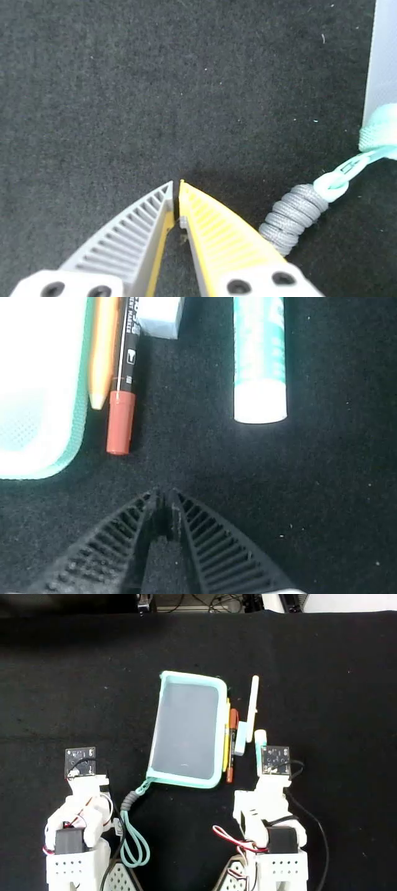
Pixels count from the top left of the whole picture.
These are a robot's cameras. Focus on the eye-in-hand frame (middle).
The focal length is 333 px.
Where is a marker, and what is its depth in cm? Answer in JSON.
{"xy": [121, 414], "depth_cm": 14.6}
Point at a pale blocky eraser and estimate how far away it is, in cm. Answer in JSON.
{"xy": [160, 308], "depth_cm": 14.3}
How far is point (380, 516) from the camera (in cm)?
14.9
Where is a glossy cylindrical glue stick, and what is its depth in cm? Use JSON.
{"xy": [259, 356], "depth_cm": 13.3}
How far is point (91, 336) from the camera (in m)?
0.146
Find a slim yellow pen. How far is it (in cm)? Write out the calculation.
Position in the image: (102, 348)
Opposite edges: (91, 344), (116, 347)
Size in pixels = sqrt((116 - 91)^2 + (347 - 344)^2) = 25 px
True size: about 1.1 cm
Distance from the camera = focal length * true size / size in pixels = 333 * 1.1 / 25 = 14.7 cm
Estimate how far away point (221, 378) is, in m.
0.153
